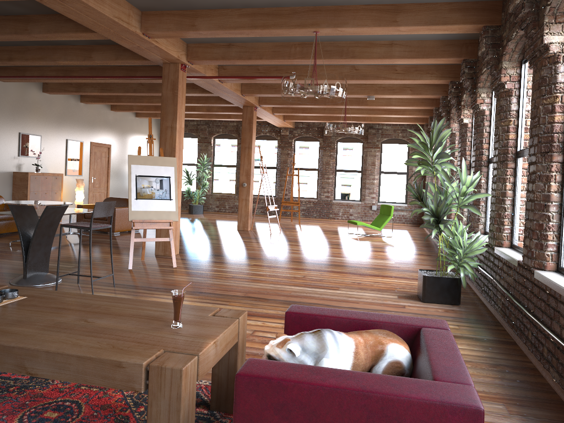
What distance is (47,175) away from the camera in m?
11.4

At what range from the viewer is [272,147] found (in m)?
17.1

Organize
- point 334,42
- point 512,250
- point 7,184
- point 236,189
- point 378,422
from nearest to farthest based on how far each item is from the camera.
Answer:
point 378,422 < point 512,250 < point 334,42 < point 7,184 < point 236,189

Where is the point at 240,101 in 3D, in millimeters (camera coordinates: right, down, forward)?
(-956, -2034, 11366)

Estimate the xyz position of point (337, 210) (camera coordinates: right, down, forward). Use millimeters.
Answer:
(1869, 733, 16472)

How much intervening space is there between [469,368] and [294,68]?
6.44 metres

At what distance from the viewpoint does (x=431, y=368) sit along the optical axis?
193cm

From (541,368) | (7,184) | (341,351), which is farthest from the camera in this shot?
(7,184)

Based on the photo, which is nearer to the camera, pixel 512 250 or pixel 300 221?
pixel 512 250

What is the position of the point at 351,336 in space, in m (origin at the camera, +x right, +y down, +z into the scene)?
(0.32, 0.68, 2.27)

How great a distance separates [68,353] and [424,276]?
427 cm

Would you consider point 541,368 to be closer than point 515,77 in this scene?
Yes

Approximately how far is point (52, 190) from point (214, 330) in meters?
10.5

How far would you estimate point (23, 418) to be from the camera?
2.51 m

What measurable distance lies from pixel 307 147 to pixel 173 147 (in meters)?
9.48

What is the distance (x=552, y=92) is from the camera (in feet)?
12.6

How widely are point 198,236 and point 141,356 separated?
8600 mm

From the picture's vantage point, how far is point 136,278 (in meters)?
6.07

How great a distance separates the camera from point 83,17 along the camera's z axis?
567cm

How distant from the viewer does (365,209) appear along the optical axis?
16.3 m

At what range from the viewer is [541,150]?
3.93m

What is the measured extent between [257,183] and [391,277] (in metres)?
10.7

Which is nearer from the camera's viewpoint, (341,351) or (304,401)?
(304,401)
